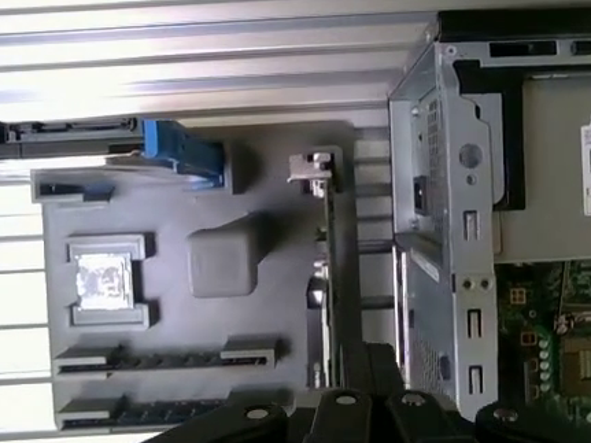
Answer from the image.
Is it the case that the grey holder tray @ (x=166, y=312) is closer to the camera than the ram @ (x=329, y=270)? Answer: no
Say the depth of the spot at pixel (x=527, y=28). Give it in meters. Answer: It's about 0.203 m away.
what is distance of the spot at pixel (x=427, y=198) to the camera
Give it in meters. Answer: About 0.316 m from the camera.
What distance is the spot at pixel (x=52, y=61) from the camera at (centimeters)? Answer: About 38.2 cm from the camera.
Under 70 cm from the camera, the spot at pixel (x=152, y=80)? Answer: yes
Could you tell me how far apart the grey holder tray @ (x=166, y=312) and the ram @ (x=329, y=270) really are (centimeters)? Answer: Roughly 13.8 cm.
